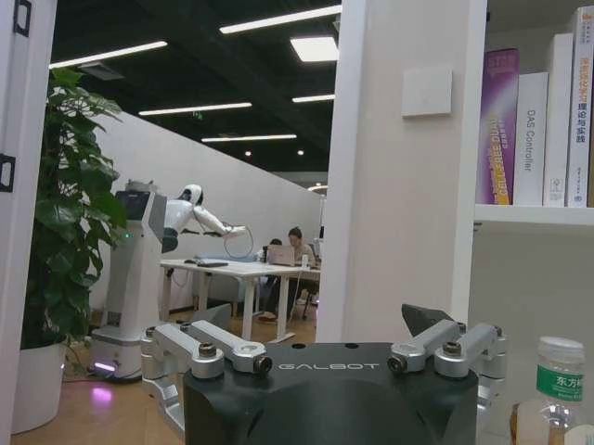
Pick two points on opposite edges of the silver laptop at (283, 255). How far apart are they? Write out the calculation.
Actual span ≈ 31.5 cm
Opposite edges: (267, 254), (293, 256)
Span in the image = sqrt((293 - 267)^2 + (256 - 254)^2) = 26 px
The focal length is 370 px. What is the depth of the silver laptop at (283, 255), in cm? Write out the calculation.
Depth = focal length * actual span / span in the image = 370 * 31.5 / 26 = 448.3 cm
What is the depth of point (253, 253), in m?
4.901
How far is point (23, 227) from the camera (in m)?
1.241
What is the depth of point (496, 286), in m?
0.598
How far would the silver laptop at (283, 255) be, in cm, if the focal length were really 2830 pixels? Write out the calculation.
Depth = focal length * actual span / span in the image = 2830 * 31.5 / 26 = 3428.7 cm
